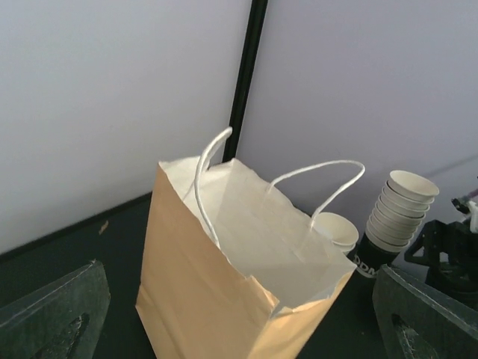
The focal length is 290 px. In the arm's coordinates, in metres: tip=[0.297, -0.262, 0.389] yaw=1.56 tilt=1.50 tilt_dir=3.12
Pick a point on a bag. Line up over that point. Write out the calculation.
Bag: pixel (246, 293)
Spot straight below the gripper: below the picture
Error right in the picture ~ 0.024 m
Error up in the picture ~ 0.092 m
Picture right, in the arm's axes = (cos(yaw), sin(yaw)) = (cos(1.56), sin(1.56)) = (0.011, 1.000)
Picture up, in the arm's axes = (-sin(yaw), cos(yaw)) = (-1.000, 0.011)
Move = error right * picture right + error up * picture up = 0.024 * (0.011, 1.000) + 0.092 * (-1.000, 0.011) = (-0.092, 0.025) m
Target = tip + move = (0.297, -0.262) + (-0.092, 0.025) = (0.205, -0.237) m
Length of the move = sqrt((-0.092)**2 + 0.025**2) = 0.095 m
Already lined up (within 0.02 m)? 0.095 >= 0.02, so no
